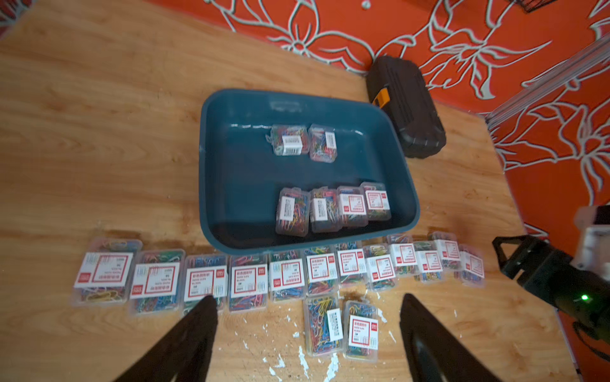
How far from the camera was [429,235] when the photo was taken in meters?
0.449

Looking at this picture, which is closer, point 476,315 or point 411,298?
point 411,298

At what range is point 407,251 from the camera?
15.36 inches

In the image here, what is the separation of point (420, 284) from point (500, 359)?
19.2cm

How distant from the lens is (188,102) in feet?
1.281

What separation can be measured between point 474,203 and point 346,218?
0.380 meters

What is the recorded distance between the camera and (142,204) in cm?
30.7

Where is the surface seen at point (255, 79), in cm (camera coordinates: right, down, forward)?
(-11.4, -21.2, 46.1)

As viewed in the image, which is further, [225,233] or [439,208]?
[439,208]

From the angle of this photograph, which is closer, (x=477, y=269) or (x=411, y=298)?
(x=411, y=298)

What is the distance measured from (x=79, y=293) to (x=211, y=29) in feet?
1.632

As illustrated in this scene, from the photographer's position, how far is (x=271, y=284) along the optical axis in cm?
29.8

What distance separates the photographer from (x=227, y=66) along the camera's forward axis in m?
0.450

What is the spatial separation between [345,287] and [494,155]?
0.627 m

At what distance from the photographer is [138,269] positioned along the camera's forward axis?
25.8 centimetres

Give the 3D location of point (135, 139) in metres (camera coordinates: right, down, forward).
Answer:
(-0.274, -0.067, 0.337)

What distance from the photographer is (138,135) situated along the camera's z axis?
0.341 meters
